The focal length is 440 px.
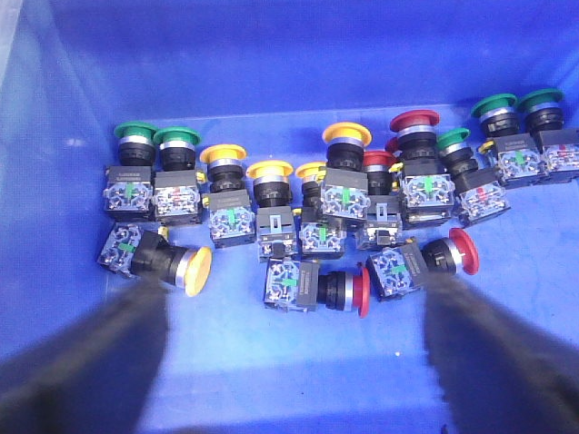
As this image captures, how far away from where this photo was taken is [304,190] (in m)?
0.357

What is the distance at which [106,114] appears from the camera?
353 millimetres

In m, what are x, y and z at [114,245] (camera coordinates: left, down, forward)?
(0.128, 0.021, 0.330)

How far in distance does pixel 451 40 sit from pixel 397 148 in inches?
3.58

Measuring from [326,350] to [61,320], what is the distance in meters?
0.181

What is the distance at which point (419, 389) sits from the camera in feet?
1.082

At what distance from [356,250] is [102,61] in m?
0.237

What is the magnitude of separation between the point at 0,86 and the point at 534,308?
38.5cm

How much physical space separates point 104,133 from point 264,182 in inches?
5.25

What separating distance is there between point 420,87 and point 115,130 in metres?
0.259

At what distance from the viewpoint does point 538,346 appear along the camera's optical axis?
0.069m

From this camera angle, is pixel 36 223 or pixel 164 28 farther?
pixel 164 28

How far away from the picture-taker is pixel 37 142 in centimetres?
25.8

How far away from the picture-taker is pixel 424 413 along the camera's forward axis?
12.77 inches

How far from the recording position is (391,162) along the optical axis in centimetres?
35.9

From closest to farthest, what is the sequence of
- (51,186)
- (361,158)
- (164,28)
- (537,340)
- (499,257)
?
(537,340)
(51,186)
(164,28)
(361,158)
(499,257)

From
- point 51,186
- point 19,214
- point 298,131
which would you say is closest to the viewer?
point 19,214

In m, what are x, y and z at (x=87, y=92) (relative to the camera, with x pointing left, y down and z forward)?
(0.148, -0.091, 0.325)

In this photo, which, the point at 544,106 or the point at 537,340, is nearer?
the point at 537,340

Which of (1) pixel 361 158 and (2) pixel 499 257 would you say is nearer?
(1) pixel 361 158

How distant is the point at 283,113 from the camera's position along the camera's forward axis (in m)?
0.403

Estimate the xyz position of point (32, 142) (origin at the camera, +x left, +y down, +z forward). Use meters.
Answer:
(0.145, -0.043, 0.253)

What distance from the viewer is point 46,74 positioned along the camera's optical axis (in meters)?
0.271
